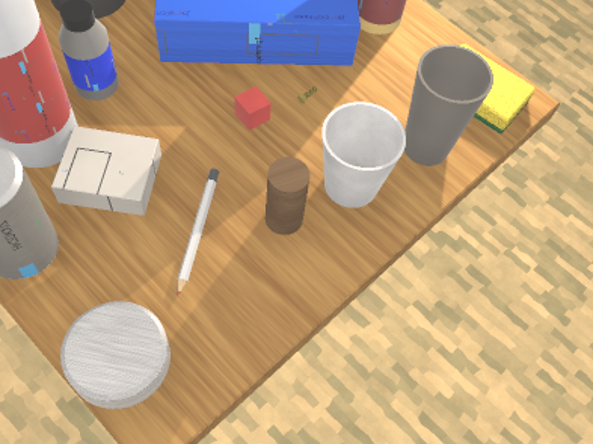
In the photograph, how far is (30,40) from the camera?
54.2cm

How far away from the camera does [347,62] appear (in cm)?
75.3

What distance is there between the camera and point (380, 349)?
143.7 cm

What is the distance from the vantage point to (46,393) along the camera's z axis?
134.1 centimetres

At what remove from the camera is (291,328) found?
1.955 ft

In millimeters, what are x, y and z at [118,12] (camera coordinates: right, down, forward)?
(-205, -240, 772)

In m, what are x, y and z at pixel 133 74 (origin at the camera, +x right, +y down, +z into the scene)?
(-0.177, -0.160, 0.728)

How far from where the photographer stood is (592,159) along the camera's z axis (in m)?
1.744

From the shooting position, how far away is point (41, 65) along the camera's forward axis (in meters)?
0.569

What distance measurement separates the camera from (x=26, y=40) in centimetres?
53.7

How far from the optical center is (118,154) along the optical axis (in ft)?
2.103
